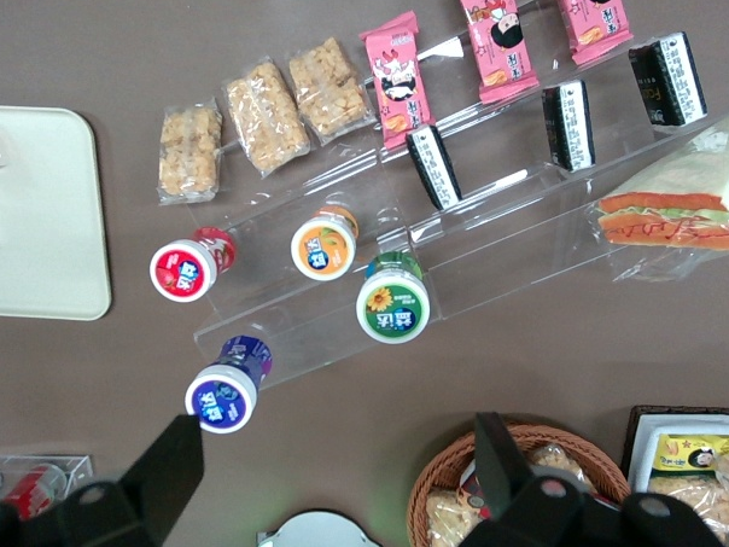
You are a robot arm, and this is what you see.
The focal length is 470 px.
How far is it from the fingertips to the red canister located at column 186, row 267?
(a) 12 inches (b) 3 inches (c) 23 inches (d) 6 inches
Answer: a
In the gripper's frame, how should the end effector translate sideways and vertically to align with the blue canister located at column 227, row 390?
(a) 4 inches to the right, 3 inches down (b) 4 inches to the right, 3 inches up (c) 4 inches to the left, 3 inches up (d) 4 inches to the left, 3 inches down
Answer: d
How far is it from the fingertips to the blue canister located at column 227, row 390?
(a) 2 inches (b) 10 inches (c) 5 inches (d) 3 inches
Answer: b
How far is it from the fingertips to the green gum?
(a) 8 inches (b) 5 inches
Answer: a
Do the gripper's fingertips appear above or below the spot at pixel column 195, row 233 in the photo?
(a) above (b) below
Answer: b
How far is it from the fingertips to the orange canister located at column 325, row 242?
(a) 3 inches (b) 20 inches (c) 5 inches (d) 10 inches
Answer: d
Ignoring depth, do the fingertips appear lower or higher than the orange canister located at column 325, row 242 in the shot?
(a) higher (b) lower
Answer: b
